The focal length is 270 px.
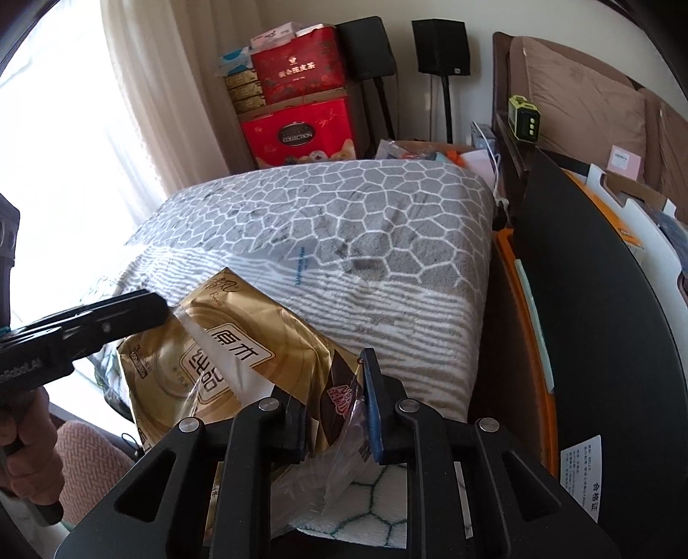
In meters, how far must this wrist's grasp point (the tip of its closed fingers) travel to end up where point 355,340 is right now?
0.04

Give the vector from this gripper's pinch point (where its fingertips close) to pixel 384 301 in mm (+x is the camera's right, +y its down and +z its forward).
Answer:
(32, -26, 52)

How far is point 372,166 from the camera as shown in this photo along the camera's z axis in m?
0.34

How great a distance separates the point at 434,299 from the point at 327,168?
279 mm

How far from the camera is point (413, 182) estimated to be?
292 millimetres

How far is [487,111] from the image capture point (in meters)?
0.78

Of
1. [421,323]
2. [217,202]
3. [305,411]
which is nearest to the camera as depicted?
[305,411]

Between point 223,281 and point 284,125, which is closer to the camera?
point 223,281

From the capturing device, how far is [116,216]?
515mm

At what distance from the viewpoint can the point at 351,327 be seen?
172mm

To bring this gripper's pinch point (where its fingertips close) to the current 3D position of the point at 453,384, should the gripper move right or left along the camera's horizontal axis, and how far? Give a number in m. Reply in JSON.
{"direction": "right", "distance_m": 0.063}

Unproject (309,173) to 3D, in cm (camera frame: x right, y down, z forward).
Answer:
(-4.1, -16.5, 36.5)

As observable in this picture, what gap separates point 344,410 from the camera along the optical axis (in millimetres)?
99

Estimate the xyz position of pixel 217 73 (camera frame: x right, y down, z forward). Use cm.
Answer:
(-40.1, -71.3, 60.9)

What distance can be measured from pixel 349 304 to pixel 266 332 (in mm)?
79

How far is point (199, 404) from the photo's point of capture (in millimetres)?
100

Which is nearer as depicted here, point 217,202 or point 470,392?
point 470,392

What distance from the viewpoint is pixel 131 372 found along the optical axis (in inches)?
4.25

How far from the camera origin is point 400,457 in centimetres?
6.5

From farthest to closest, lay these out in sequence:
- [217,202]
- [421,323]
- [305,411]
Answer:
1. [217,202]
2. [421,323]
3. [305,411]

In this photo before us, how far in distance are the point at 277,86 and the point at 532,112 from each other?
727 mm

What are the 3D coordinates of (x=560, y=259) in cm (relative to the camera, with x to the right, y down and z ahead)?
(18.0, -2.1, 15.7)

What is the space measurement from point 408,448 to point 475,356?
0.361ft

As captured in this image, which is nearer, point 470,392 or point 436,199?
point 470,392

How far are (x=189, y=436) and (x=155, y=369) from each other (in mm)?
73

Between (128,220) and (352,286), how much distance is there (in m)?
0.71

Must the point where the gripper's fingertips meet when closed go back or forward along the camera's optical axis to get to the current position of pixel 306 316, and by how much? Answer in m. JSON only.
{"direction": "forward", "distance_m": 0.057}
